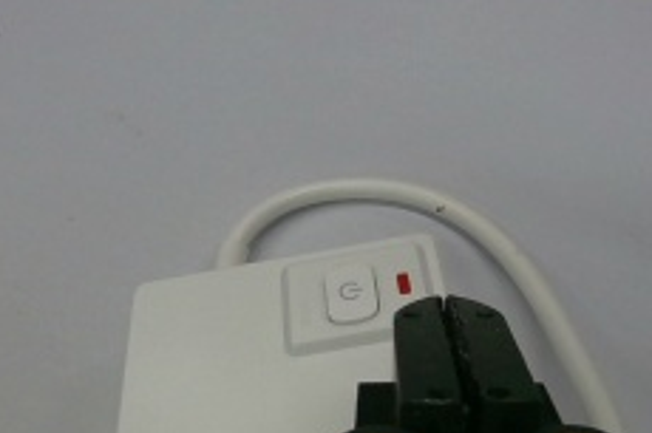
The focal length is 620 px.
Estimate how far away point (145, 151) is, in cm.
23.8
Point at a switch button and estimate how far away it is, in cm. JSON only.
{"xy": [352, 292], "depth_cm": 15.8}
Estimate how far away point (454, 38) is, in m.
0.26
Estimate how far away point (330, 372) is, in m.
0.15
